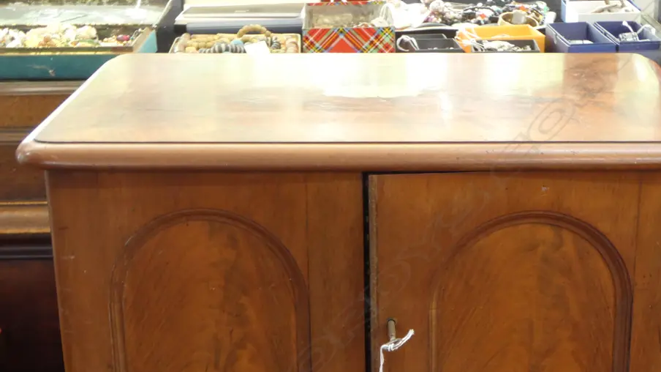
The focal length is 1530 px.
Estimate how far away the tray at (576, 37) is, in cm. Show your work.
Opposite edges: (547, 44), (615, 44)
True size: about 8.8 cm
Size in the image = 615 - 547 = 68 px
Depth = focal length * true size / size in the image = 1530 * 8.8 / 68 = 198.0 cm
